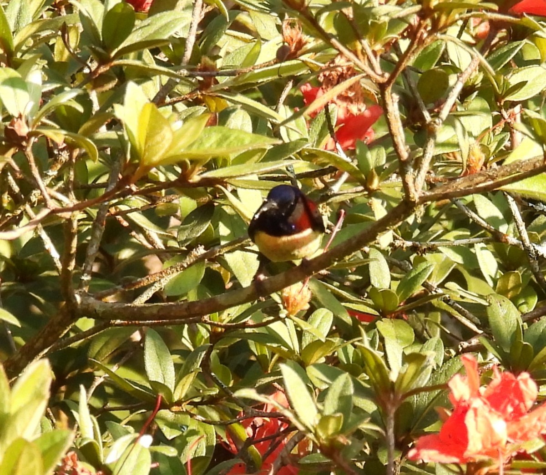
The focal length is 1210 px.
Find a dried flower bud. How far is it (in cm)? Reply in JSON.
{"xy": [295, 298], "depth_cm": 74.7}
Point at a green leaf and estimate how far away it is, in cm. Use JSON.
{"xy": [224, 143], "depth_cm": 60.5}
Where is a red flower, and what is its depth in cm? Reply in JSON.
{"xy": [346, 119], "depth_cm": 89.5}
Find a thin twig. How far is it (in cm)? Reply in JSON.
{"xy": [98, 230], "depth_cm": 71.2}
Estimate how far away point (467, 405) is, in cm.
57.5
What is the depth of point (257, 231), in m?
0.731
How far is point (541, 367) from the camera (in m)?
0.693
